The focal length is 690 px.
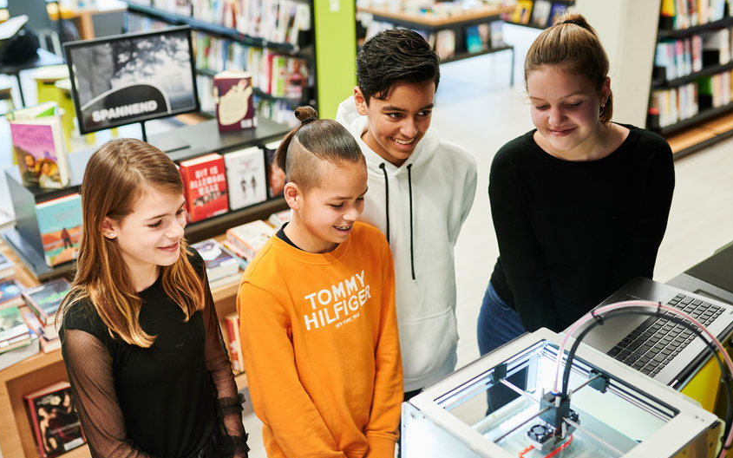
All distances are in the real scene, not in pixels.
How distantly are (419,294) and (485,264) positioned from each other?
251cm

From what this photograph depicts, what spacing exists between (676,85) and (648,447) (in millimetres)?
5664

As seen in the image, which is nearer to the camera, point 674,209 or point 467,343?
point 467,343

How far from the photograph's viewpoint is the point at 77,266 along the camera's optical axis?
1465 mm

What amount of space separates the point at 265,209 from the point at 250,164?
0.27 meters

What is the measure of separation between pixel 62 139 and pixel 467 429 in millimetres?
2197

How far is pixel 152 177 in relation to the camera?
1.43 meters

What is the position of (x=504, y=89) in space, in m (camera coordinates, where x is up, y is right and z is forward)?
(1.53, 1.52, 7.59)

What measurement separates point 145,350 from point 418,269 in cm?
67

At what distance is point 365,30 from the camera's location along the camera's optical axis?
745cm

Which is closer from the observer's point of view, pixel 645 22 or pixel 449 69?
pixel 645 22

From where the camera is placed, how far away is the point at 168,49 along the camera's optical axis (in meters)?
2.85

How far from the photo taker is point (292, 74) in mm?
5575

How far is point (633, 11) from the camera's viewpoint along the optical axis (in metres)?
4.90

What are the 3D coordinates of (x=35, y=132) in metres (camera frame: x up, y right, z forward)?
(0.36, -1.22, 2.55)

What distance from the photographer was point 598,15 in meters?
4.92

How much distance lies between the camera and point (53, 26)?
8286mm

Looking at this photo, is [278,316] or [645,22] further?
[645,22]

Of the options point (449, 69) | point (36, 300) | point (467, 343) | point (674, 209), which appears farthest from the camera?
point (449, 69)

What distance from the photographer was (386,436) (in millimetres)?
1649

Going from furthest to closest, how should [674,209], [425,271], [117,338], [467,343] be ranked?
[674,209]
[467,343]
[425,271]
[117,338]

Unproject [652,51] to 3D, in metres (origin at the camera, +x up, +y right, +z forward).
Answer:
(1.37, 2.21, 5.32)

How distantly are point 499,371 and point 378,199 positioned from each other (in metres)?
0.74
